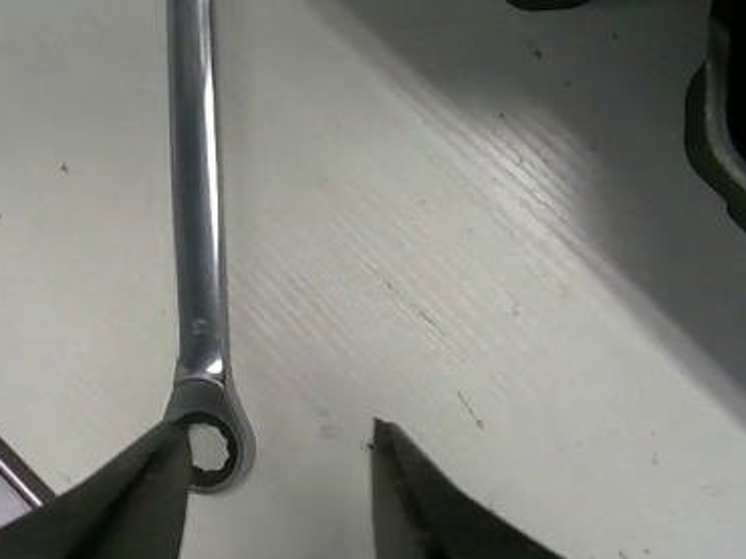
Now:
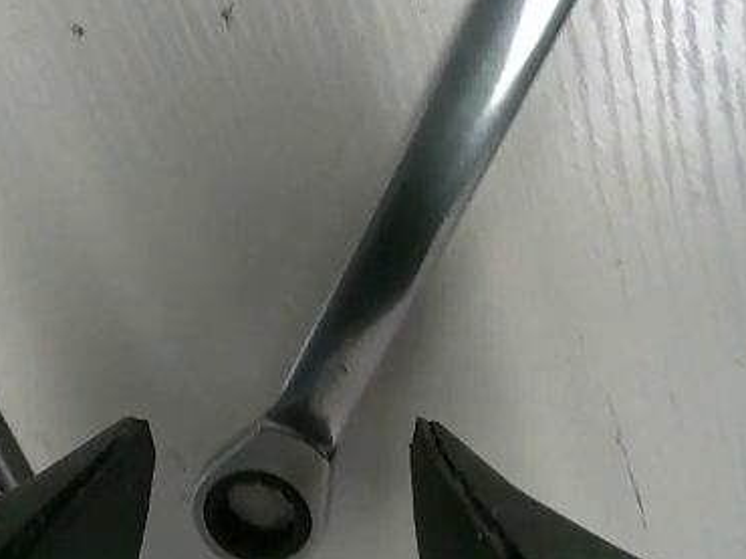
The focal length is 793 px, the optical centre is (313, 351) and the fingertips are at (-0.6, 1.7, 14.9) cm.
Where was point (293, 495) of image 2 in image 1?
[215, 421]
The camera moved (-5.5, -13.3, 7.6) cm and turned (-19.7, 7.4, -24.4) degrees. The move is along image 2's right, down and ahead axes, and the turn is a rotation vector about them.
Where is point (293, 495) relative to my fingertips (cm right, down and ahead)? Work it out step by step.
Match in image 1: (215, 421)
Lens distortion: small
Corrected for the turn = (215, 421) rotated by (19.7, -7.4, 24.4) degrees = (143, 76)
Disparity in y = 76 - 495 = -419 px
Pixels from centre = 76 - 351 = -275 px
Depth = (focal length · move down - pixels from centre · move ahead) / disparity = (793 · (-13.3) - (-275) · 7.6) / (-419) = (-10546.9 - (-2090)) / (-419) = -8456.9 / (-419) = 20.2 cm
Right of the camera = (x - centre x) · depth / focal length = (293 - 313) · 20.2 / 793 = -0.5 cm
Down from the camera = (y - centre y) · depth / focal length = (495 - 351) · 20.2 / 793 = 3.7 cm
From the fingertips = (right, down, depth) - fingertips = (-0.5, 3.7, 20.2) - (-0.6, 1.7, 14.9) = (0.1, 2.0, 5.3) cm
Between the fingers? no
